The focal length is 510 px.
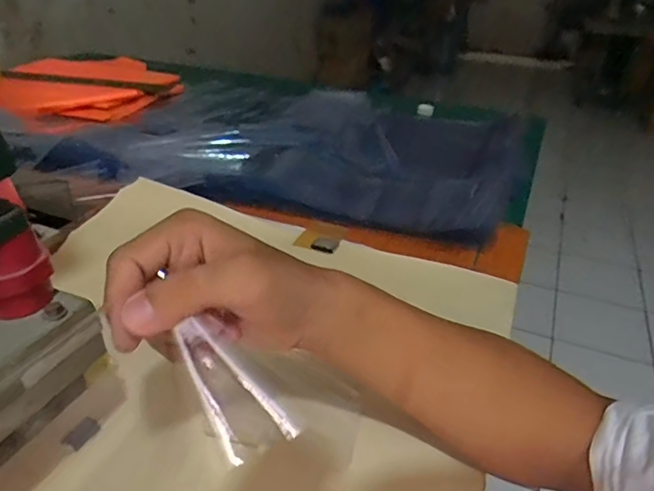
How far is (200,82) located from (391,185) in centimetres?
70.3

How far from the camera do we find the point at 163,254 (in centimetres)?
24.3

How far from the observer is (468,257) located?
1.959 feet

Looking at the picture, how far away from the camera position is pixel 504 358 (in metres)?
0.33

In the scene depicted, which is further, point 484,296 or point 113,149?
point 113,149

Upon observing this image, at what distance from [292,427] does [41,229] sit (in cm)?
45.6

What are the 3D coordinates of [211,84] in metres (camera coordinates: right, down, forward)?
(-0.274, -0.384, 1.216)

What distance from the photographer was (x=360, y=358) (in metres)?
0.29

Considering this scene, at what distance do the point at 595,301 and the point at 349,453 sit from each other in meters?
0.24

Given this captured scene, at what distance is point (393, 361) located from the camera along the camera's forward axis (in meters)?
0.30

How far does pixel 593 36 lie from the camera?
0.861ft

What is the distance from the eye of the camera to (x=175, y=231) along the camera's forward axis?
0.821ft

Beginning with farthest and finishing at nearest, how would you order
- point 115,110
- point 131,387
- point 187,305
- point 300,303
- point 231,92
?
1. point 231,92
2. point 115,110
3. point 131,387
4. point 300,303
5. point 187,305

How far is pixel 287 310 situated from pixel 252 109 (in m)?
0.90

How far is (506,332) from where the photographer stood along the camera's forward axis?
0.54 metres

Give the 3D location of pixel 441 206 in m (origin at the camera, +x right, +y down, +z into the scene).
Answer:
(0.165, -0.056, 0.735)

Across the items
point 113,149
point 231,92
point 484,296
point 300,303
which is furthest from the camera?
point 231,92

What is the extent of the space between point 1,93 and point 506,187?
3.090 ft

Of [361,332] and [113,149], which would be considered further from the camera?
[113,149]

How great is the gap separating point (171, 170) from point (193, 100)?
22.28 inches

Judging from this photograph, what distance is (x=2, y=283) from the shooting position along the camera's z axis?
9.59 inches

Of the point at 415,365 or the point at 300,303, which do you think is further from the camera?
the point at 415,365

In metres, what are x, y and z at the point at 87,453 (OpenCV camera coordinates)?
(-0.161, 0.140, 0.344)
